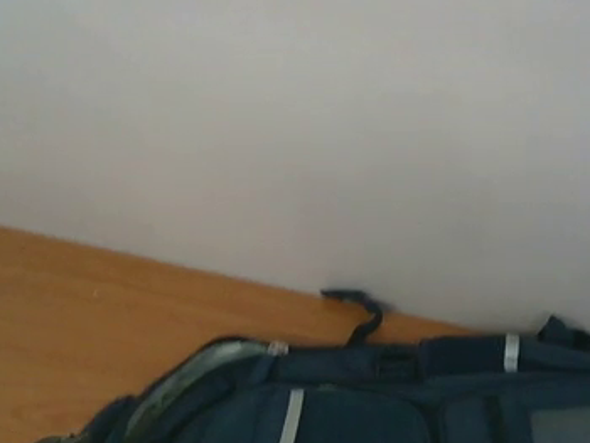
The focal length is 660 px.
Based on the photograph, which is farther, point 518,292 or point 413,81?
point 518,292

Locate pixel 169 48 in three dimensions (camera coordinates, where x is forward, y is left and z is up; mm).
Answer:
(541, 96, 136)

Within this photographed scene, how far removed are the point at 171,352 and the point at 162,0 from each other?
0.29 meters

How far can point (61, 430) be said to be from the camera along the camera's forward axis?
1.769 feet

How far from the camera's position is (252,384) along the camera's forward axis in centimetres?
50.4

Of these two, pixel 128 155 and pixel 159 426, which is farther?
pixel 128 155

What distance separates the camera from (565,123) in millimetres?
471

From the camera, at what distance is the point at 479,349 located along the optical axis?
0.52 meters

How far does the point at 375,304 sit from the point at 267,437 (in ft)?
0.70

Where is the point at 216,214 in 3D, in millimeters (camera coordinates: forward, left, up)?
(637, 71, 6)

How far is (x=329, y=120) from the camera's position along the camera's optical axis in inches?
21.08

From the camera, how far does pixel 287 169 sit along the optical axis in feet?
1.90

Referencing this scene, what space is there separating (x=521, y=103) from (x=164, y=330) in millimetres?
371

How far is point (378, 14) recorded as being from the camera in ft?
1.53

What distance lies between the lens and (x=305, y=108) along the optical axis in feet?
1.75

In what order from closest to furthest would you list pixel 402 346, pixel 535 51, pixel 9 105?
1. pixel 535 51
2. pixel 402 346
3. pixel 9 105

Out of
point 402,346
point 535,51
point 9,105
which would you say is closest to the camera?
point 535,51

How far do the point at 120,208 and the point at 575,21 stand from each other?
448 millimetres

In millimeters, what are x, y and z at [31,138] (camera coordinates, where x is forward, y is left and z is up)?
(650, 240, 76)

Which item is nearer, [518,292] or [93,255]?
[518,292]

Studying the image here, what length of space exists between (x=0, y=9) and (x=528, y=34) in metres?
0.41

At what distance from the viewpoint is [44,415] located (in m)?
0.55

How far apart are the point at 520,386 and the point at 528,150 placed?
181 mm
